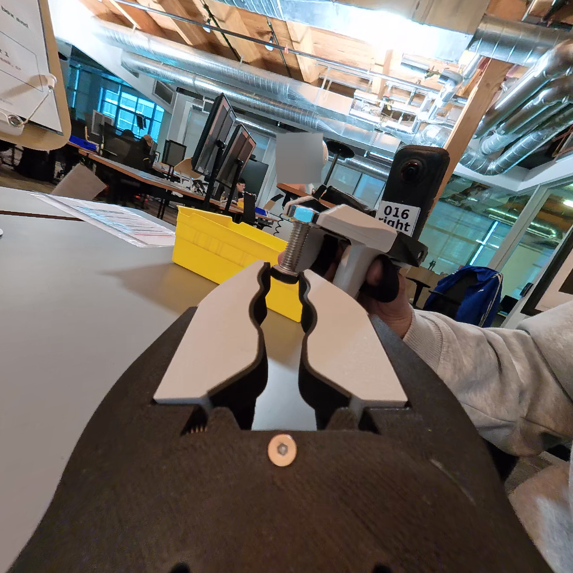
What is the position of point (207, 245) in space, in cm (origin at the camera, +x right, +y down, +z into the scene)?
(-13.7, -7.1, 41.8)

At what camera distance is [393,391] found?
2.56 inches

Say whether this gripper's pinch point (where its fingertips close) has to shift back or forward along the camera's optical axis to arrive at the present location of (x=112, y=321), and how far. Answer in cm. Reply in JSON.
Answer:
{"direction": "forward", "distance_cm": 9.7}

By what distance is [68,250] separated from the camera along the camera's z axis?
0.344 metres

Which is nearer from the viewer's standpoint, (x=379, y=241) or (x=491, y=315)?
(x=379, y=241)

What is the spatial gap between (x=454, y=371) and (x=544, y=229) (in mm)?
5151

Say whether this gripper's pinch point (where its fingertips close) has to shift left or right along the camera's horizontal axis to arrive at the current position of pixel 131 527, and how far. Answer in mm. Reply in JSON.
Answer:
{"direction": "left", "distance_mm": 25}

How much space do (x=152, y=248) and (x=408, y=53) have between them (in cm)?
323.9

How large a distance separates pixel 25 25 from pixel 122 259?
28.3cm

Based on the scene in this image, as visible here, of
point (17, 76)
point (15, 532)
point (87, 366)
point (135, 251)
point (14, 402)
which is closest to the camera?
point (15, 532)

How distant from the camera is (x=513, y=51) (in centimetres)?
184.4

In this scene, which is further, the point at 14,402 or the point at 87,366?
the point at 87,366

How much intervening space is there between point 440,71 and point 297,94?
2.719 meters

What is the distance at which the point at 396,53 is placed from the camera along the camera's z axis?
129.20 inches

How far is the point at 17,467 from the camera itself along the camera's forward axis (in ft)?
0.388

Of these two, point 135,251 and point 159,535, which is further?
point 135,251

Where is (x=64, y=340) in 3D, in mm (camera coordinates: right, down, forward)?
(-183, 44, 199)

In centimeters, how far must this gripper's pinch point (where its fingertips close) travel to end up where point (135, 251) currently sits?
40.6

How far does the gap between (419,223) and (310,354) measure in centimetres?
20.9

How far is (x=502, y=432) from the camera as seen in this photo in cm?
27.9

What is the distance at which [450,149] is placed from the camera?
95.09 inches

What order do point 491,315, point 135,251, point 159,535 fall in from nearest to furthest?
1. point 159,535
2. point 135,251
3. point 491,315

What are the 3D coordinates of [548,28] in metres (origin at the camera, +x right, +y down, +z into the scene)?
(1.896, -1.872, 1.743)

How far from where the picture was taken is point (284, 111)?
195.93 inches

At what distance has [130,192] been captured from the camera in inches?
101.99

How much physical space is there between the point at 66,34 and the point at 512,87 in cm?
757.9

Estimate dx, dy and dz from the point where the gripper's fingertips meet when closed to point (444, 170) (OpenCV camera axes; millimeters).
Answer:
(136, -90, 61)
